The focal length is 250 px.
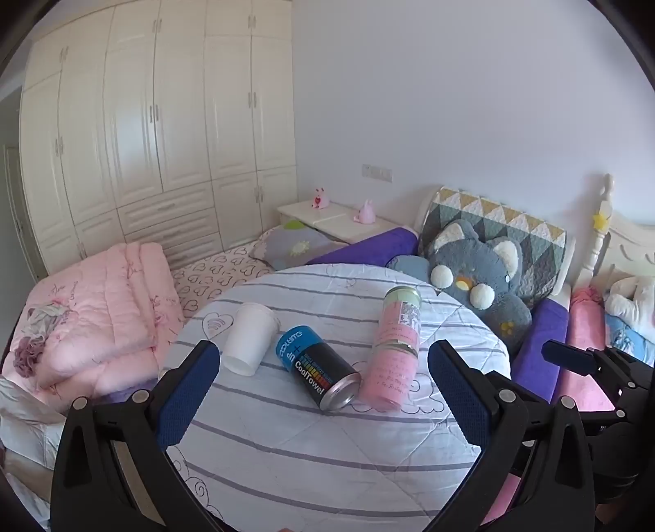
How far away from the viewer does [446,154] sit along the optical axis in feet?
3.508

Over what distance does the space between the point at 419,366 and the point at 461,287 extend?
606mm

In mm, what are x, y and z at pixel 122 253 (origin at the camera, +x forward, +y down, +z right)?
(1058, -85, -1083)

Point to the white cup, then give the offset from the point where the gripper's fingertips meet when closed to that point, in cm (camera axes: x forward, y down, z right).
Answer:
[249, 338], offset (19.4, 5.9, -9.8)

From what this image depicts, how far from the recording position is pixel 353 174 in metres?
1.639

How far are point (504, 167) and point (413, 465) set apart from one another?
118.5cm

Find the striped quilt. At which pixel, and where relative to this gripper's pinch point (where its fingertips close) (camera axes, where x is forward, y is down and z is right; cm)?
[306,458], offset (9.1, 17.5, -1.6)

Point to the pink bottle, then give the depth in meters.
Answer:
(395, 347), 0.296 meters

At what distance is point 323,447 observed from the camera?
0.234 m

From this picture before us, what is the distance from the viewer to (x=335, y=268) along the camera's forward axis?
1.903ft

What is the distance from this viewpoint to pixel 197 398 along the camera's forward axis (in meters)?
0.080

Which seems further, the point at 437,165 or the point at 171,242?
the point at 171,242

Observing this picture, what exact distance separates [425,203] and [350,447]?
3.627 ft

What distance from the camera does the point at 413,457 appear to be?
21.2cm

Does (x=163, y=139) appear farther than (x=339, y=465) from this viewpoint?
Yes

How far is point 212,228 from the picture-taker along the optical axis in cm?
190.8

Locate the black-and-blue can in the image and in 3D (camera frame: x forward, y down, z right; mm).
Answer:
[317, 372], at (274, 118, -5)

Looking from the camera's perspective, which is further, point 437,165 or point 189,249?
point 189,249

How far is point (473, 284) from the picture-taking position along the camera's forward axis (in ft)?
2.570

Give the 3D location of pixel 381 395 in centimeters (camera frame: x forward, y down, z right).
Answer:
(25.0, 14.0, 6.6)

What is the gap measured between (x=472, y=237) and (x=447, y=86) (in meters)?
0.793
